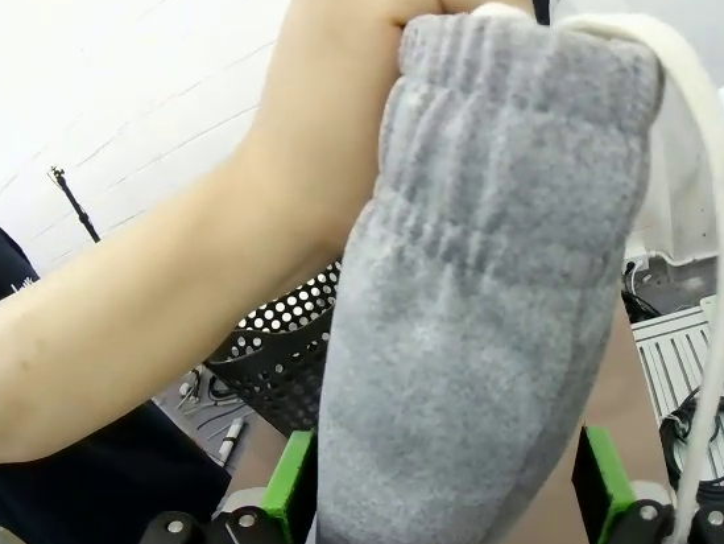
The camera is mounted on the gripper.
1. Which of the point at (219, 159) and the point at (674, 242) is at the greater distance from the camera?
The point at (219, 159)
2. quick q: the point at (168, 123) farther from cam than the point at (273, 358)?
Yes
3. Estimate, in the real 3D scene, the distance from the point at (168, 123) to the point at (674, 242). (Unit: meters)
Approx. 2.16 m
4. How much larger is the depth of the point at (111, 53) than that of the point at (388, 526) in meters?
Approx. 1.64 m
